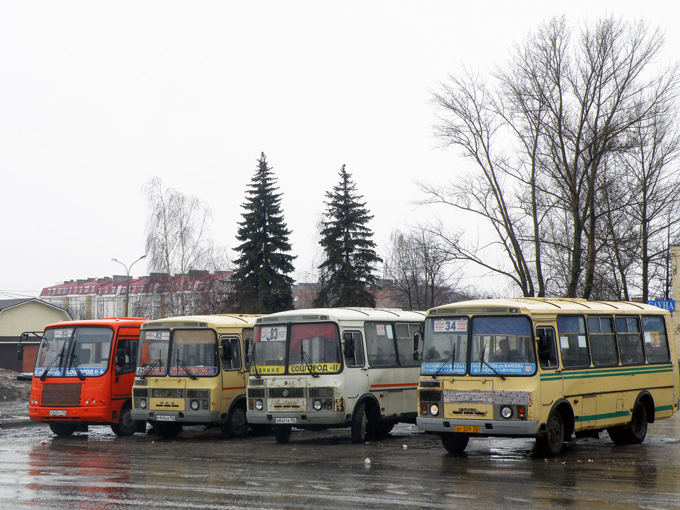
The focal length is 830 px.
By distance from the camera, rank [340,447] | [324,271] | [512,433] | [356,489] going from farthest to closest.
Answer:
[324,271] > [340,447] > [512,433] > [356,489]

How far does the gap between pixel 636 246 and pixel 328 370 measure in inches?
804

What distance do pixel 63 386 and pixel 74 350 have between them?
0.85m

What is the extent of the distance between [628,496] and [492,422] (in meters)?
3.58

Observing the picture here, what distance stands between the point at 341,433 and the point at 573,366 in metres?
6.93

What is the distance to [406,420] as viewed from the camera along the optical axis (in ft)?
60.9

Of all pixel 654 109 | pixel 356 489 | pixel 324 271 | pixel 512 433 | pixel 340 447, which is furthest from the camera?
pixel 324 271

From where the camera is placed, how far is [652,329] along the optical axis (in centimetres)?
1739

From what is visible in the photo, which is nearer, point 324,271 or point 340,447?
point 340,447

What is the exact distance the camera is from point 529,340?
13657 mm

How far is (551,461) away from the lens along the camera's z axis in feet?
44.2

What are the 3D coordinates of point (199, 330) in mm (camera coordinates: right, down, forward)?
(-3131, 1687, 18657)

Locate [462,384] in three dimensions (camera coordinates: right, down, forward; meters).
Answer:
(2.04, 2.16, 13.92)

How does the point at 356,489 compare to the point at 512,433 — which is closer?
the point at 356,489

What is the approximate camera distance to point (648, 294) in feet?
143

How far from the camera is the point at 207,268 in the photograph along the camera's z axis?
5741cm

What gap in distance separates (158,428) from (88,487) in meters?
8.22

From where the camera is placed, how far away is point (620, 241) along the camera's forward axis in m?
32.0

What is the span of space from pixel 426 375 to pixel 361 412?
3010 mm

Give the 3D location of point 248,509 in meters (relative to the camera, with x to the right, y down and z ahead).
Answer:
(-1.03, 2.85, 9.39)

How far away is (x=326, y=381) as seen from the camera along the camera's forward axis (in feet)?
54.0

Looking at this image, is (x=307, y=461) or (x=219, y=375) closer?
(x=307, y=461)

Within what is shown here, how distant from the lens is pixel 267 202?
51.3 m
